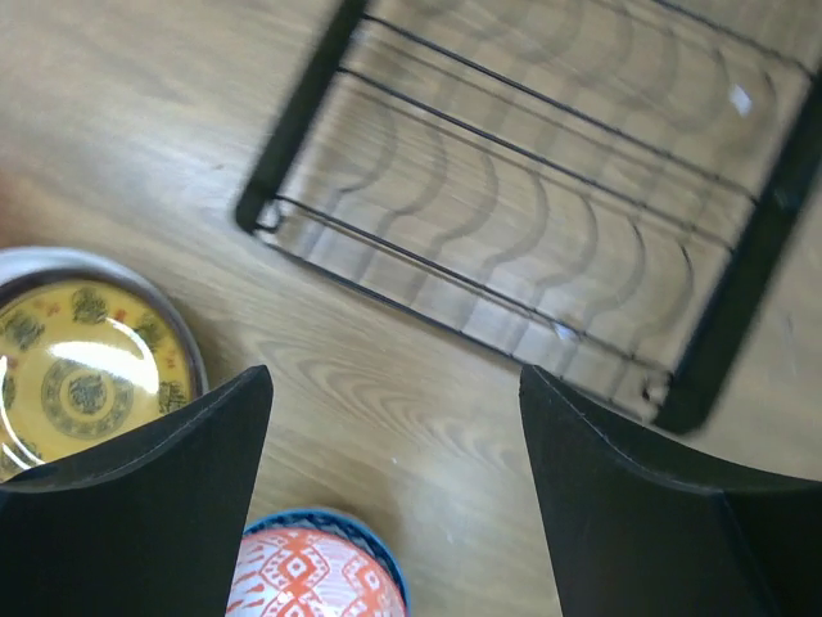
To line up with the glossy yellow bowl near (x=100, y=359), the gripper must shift left.
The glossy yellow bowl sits 30.6 centimetres from the camera.
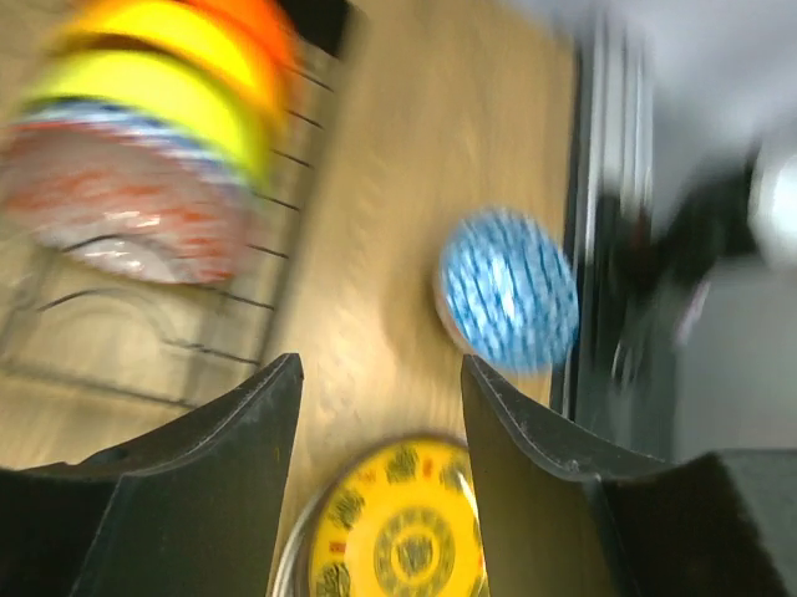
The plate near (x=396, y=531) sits 29.1 centimetres from the camera.
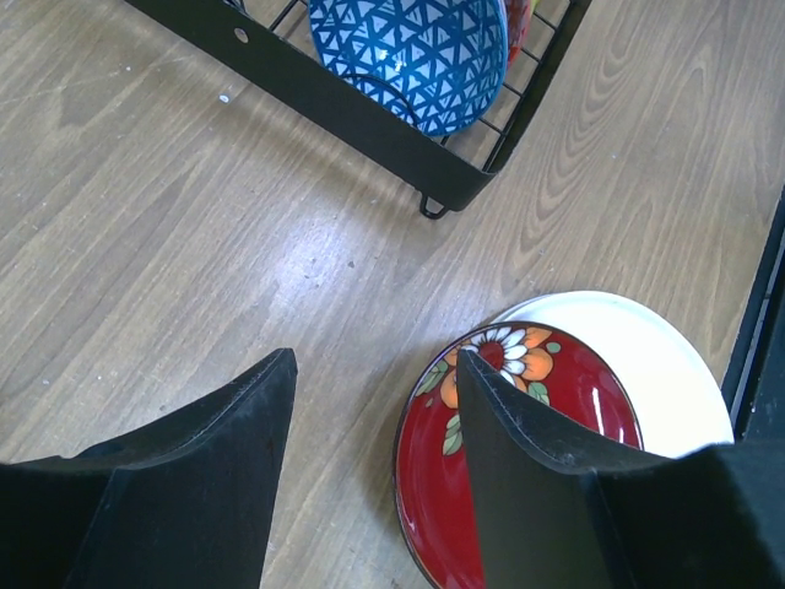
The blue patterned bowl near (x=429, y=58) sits 31.0 centimetres from the camera.
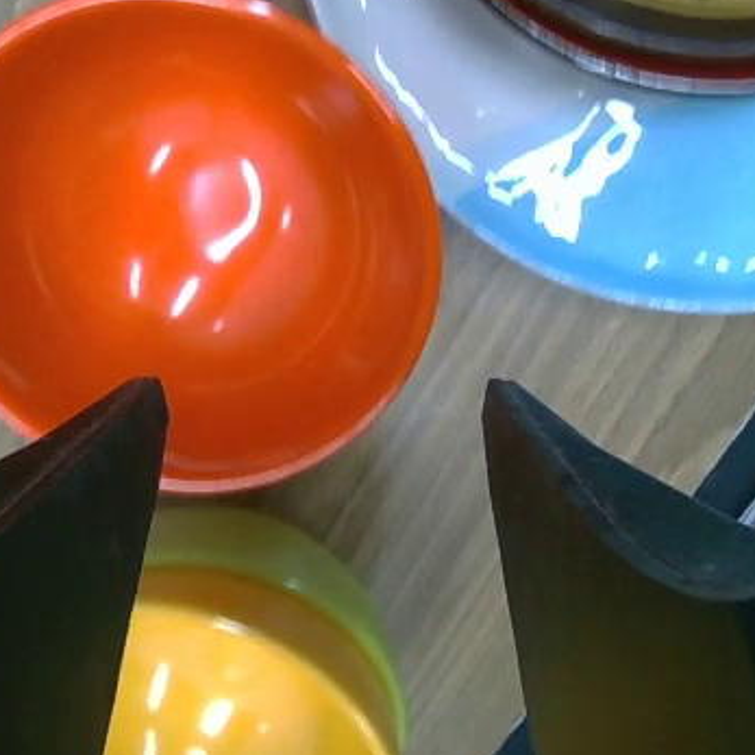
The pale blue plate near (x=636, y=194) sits 21.2 centimetres from the camera.
